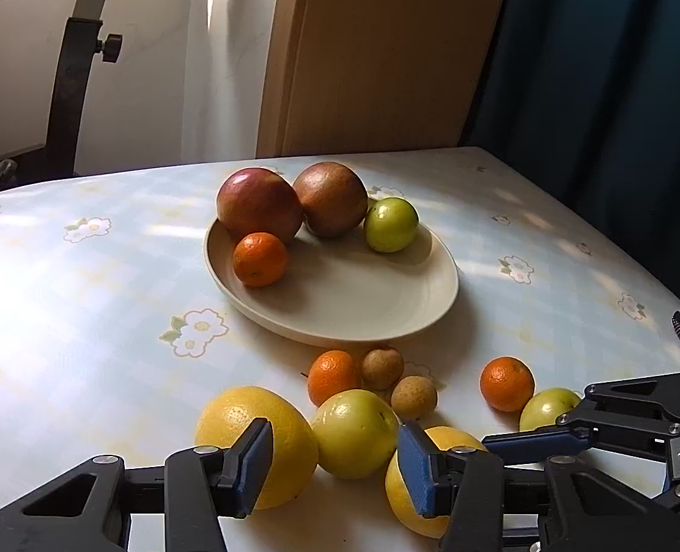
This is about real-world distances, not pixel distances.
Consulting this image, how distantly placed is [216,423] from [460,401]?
16.6 centimetres

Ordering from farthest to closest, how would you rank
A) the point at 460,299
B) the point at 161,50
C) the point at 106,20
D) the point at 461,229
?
the point at 161,50
the point at 106,20
the point at 461,229
the point at 460,299

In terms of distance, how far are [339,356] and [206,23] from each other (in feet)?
2.655

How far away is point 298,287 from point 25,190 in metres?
0.324

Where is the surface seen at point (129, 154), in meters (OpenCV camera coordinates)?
(-0.516, -0.312, 1.028)

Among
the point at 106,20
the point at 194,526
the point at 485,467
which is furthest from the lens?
the point at 106,20

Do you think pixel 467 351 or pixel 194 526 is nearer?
pixel 194 526

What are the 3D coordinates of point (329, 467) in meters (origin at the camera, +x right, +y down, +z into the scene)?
(-0.005, 0.091, 0.206)

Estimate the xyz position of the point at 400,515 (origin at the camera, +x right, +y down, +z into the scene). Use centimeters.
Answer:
(2.9, 11.3, 19.5)

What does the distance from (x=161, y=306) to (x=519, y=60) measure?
2.036 feet

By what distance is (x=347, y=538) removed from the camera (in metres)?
0.202

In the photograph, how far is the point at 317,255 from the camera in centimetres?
37.5

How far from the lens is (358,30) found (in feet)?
1.652

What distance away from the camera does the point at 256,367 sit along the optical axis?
280 millimetres

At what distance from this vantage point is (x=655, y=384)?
193 millimetres

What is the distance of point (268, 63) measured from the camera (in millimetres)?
545

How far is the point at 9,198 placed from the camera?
380mm

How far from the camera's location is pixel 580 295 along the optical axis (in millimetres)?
421

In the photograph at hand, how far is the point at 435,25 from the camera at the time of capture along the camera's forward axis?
544 millimetres

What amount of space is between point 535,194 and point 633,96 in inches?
8.51

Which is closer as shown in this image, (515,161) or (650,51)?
(650,51)

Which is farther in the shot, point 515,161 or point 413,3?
point 515,161

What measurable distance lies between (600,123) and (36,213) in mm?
720
